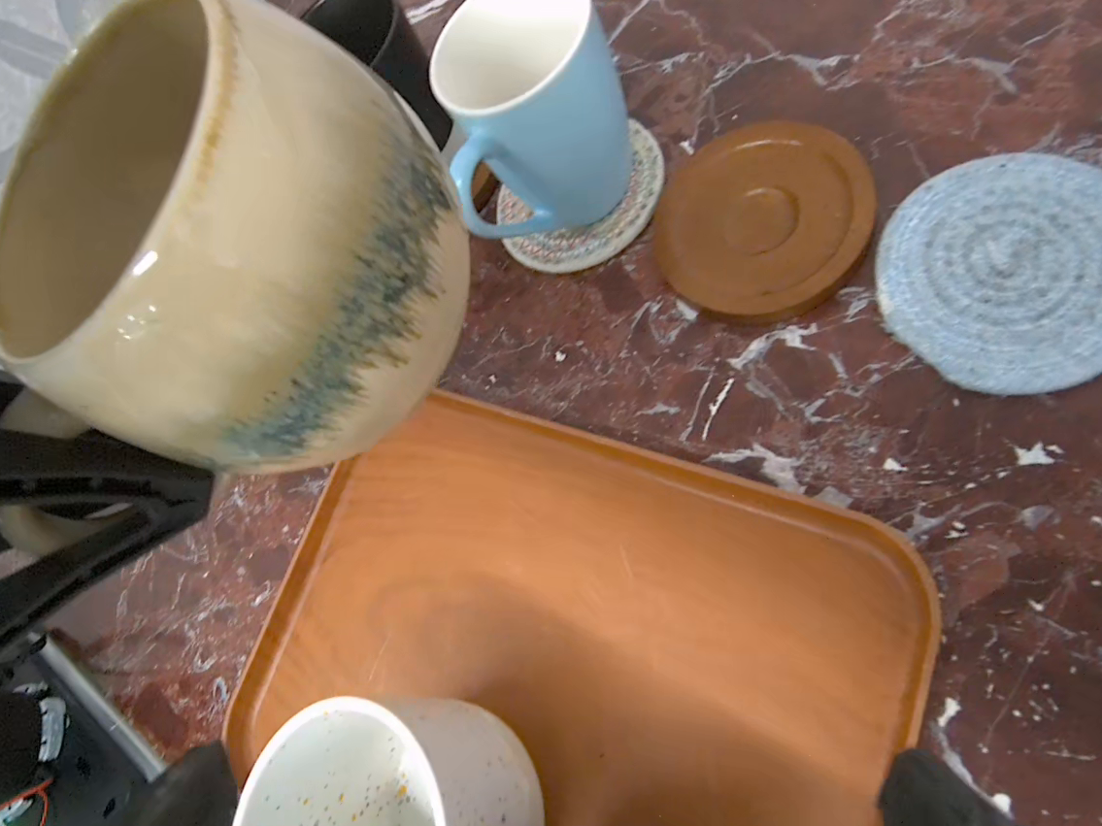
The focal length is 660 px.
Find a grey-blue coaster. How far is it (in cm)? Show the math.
Location: (1021, 254)
Edge pixels: (1023, 153), (1023, 393)
Span in pixels = 393 - 153 = 240 px
Actual span ≈ 10.8 cm
Depth = focal length * actual span / span in pixels = 660 * 10.8 / 240 = 29.7 cm
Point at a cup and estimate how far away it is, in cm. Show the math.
Location: (562, 84)
Edge pixels: (455, 117), (619, 81)
Span in pixels = sqrt((619 - 455)^2 + (117 - 81)^2) = 168 px
Actual span ≈ 8.1 cm
Depth = focal length * actual span / span in pixels = 660 * 8.1 / 168 = 31.8 cm
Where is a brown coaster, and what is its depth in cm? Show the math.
Location: (769, 206)
Edge pixels: (658, 207), (871, 232)
Span in pixels = sqrt((871 - 658)^2 + (232 - 207)^2) = 214 px
Actual span ≈ 10.8 cm
Depth = focal length * actual span / span in pixels = 660 * 10.8 / 214 = 33.3 cm
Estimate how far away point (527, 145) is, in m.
0.309
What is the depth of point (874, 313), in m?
0.305
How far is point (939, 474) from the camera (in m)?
0.272
